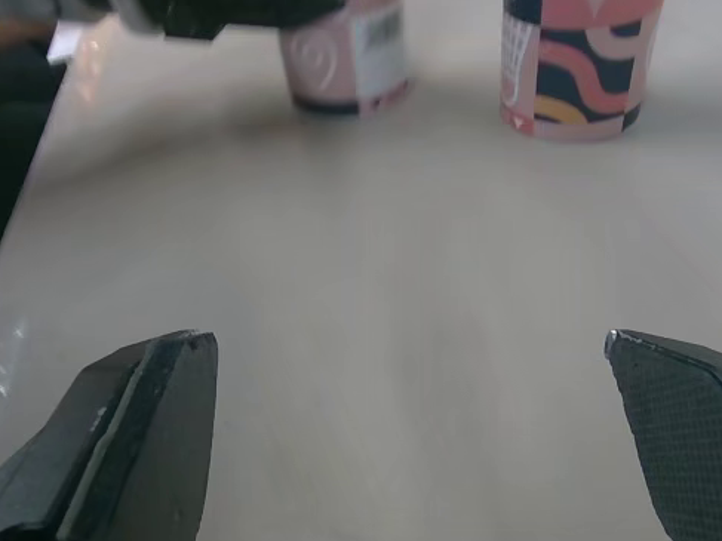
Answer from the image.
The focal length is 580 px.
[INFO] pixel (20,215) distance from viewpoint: 29.5 centimeters.
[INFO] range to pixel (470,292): 20.6 centimeters.
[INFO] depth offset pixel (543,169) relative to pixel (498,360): 7.7 centimeters.
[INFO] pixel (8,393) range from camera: 20.6 centimeters.
